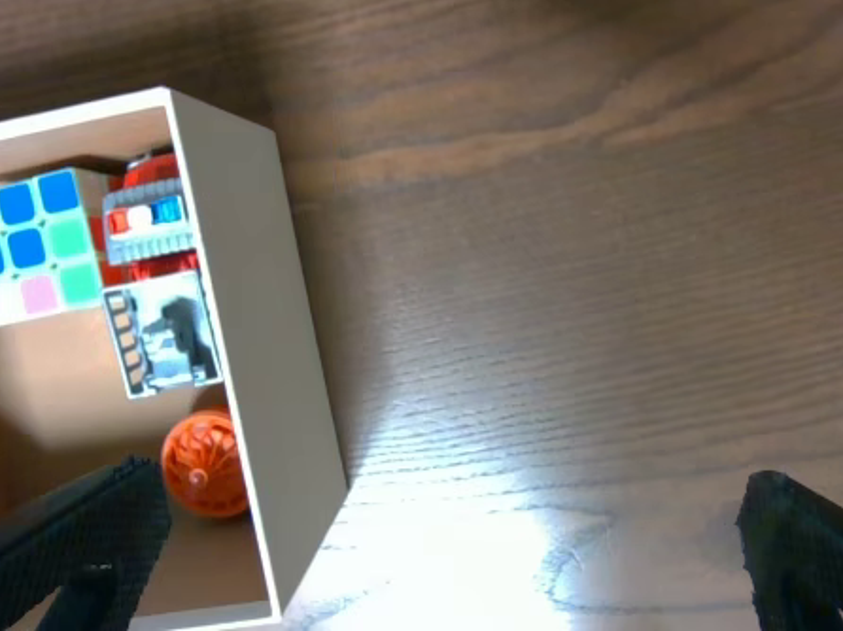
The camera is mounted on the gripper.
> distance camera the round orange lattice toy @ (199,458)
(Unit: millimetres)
279
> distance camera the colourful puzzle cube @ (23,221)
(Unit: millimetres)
251
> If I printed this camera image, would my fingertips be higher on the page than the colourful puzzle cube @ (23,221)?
no
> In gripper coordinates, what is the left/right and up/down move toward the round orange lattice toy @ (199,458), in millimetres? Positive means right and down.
(-114, 115)
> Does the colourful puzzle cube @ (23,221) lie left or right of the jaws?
left
